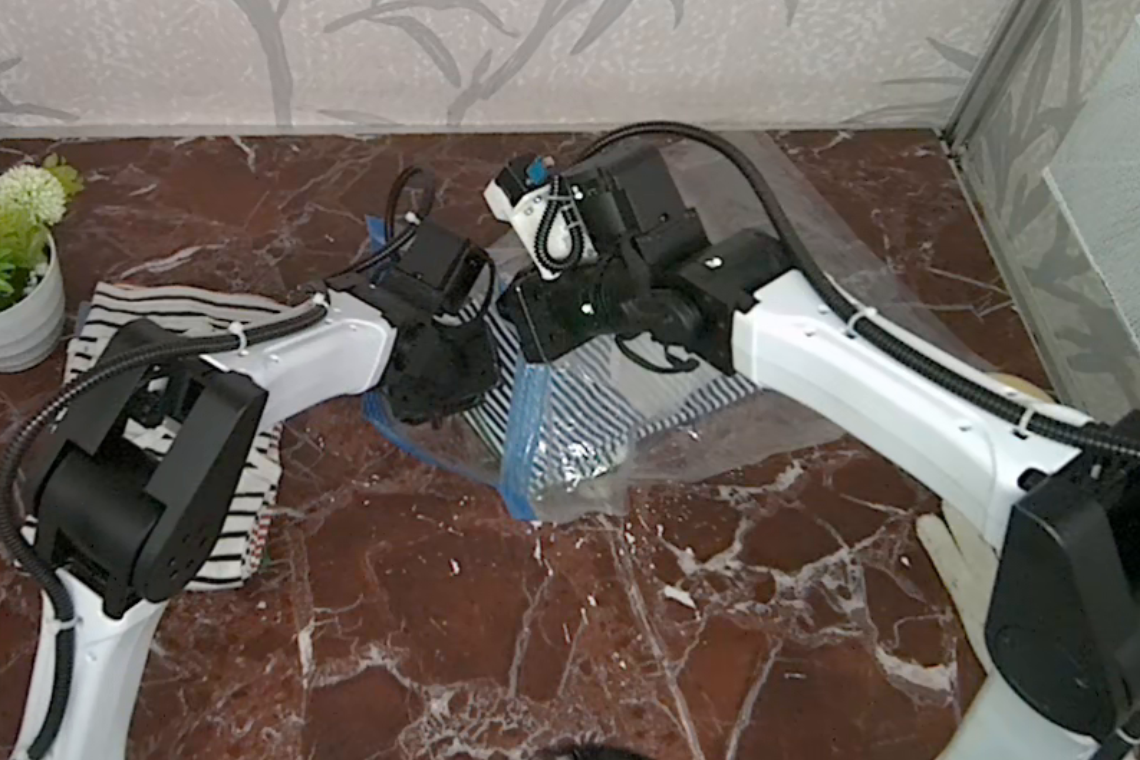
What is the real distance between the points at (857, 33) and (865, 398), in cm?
75.2
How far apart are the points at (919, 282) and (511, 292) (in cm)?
57.0
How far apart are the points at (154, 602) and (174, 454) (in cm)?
7.7
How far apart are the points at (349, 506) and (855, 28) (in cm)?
75.9
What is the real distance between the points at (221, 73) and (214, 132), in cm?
7.2
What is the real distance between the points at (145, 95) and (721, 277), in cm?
80.7
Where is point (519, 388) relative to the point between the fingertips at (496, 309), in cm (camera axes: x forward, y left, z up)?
-2.8, -1.6, -6.1
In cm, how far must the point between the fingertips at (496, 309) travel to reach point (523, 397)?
7.7
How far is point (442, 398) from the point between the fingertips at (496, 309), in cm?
9.2
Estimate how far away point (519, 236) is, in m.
0.790
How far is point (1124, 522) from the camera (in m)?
0.510
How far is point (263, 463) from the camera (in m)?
0.907
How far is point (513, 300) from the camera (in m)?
0.768
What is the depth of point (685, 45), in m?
1.189
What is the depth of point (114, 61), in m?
1.196
